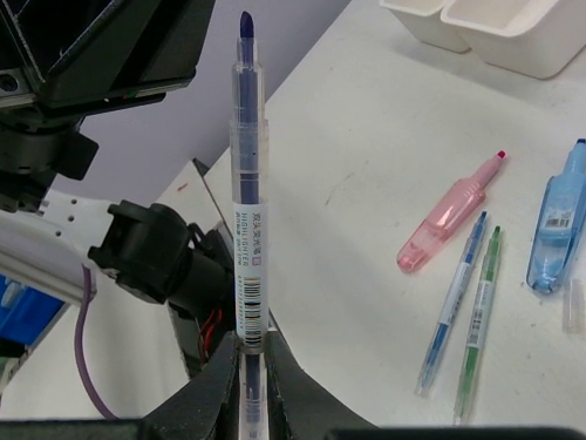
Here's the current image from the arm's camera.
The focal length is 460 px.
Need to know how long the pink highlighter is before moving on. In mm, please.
116
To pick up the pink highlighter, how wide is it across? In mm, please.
25
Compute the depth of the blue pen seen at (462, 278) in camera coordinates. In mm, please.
329
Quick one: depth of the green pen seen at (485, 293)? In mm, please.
311
